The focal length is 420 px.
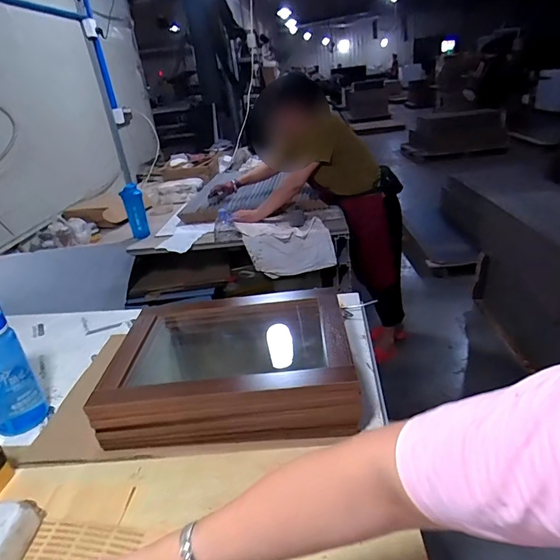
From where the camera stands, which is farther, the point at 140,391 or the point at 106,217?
the point at 106,217

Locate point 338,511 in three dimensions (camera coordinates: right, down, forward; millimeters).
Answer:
(45, 180, 326)

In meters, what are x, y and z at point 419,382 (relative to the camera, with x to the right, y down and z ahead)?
(0.765, 0.561, 2.291)

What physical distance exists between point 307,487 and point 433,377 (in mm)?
2091

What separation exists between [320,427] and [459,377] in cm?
169.7

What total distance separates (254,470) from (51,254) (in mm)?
1215

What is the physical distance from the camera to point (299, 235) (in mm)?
1736

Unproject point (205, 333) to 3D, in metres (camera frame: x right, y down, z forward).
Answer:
(-0.177, 0.128, 0.997)

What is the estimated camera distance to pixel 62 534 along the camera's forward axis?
636 millimetres

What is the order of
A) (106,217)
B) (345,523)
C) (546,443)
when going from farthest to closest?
(106,217) → (345,523) → (546,443)

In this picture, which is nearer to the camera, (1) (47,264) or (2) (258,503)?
(2) (258,503)

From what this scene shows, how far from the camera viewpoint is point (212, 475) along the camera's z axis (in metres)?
0.702

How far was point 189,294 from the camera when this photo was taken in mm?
2031

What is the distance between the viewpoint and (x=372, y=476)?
1.053 feet

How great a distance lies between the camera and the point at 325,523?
12.86 inches

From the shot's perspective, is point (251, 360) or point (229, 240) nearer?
point (251, 360)

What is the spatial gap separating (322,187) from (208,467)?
1503 mm

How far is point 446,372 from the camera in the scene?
2197 millimetres

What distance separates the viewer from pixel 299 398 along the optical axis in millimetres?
719

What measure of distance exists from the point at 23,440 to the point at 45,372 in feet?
0.808

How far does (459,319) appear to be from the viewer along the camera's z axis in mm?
2668

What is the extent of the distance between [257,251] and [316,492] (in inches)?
57.22

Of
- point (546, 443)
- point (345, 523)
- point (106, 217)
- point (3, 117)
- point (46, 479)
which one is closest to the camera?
point (546, 443)
